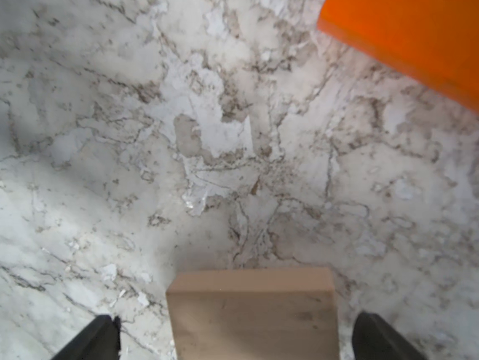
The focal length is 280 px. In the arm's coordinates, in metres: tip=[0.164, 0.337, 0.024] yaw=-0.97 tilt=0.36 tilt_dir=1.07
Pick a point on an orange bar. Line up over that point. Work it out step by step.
Orange bar: at (469, 21)
Spot straight below the gripper: (238, 301)
Gap right in the picture ≈ 0.060 m
Gap up in the picture ≈ 0.090 m
Picture right, in the arm's axes = (cos(yaw), sin(yaw)) = (cos(-0.97), sin(-0.97)) = (0.565, -0.825)
Picture up, in the arm's axes = (-sin(yaw), cos(yaw)) = (0.825, 0.565)
Move = gap right · picture right + gap up · picture up = 0.060 · (0.565, -0.825) + 0.090 · (0.825, 0.565) = (0.108, 0.001) m
New position = tip + move = (0.164, 0.337) + (0.108, 0.001) = (0.272, 0.338) m
Distance to move = √(0.108² + 0.001²) = 0.108 m
Lined up already (within 0.02 m)? 0.108 ≥ 0.02, so no
